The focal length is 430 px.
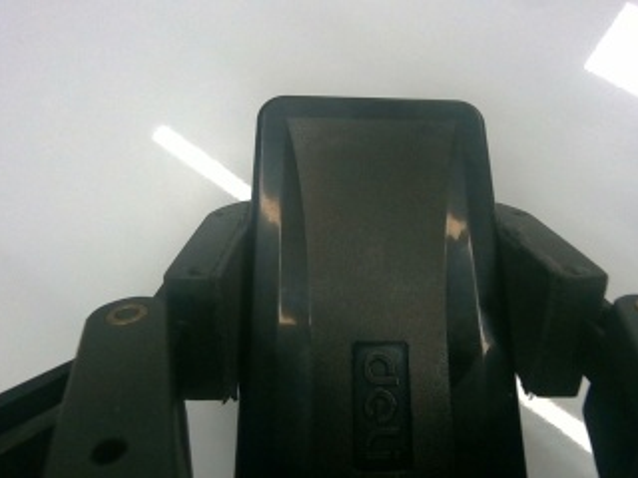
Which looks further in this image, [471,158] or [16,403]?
[471,158]

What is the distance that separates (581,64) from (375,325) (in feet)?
0.40

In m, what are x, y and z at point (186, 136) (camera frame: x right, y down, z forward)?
(-0.042, -0.033, 0.141)

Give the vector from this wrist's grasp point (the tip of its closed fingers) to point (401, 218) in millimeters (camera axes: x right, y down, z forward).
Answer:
(3, -11, -28)

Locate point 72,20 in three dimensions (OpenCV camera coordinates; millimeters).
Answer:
(-88, -79, 158)

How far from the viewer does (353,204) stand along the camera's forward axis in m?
0.09

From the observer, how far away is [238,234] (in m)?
0.09

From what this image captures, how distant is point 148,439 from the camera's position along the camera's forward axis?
47 millimetres

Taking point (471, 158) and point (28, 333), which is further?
point (28, 333)

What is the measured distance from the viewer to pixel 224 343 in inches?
2.88

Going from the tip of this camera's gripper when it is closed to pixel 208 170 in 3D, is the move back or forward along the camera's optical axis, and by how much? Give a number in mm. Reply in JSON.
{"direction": "forward", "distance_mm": 25}

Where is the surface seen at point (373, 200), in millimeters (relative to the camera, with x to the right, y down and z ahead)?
(11, -8, 86)

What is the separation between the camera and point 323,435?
73mm

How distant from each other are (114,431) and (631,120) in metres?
0.16

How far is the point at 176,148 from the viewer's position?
0.14 m

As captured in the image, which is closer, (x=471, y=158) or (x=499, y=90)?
(x=471, y=158)

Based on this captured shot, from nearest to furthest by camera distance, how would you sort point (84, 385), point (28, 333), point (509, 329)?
point (84, 385) → point (509, 329) → point (28, 333)

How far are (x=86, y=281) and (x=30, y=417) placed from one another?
68mm

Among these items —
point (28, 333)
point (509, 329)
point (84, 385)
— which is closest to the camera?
point (84, 385)

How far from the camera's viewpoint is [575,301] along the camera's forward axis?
68 millimetres

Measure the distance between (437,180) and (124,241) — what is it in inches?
3.66

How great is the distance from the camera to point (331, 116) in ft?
0.30

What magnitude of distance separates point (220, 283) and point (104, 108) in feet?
0.35

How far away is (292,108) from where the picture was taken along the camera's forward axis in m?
0.09

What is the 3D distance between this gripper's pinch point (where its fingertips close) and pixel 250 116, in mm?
66

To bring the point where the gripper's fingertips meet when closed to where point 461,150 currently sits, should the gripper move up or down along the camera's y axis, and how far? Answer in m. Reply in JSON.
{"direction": "up", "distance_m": 0.025}

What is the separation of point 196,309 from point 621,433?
0.07 meters
